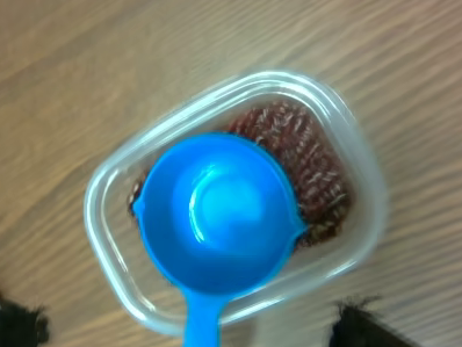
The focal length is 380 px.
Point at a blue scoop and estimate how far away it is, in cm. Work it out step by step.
Position in the image: (216, 204)
Opposite edges: (164, 275), (292, 247)
Apparent span = √((292 - 164)² + (275 - 247)²) = 131 px
Actual span ≈ 7.2 cm
Depth = focal length × actual span / apparent span = 380 × 7.2 / 131 = 20.9 cm
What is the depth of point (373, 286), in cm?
25.1
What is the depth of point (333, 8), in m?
0.246
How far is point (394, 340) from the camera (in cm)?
7.3
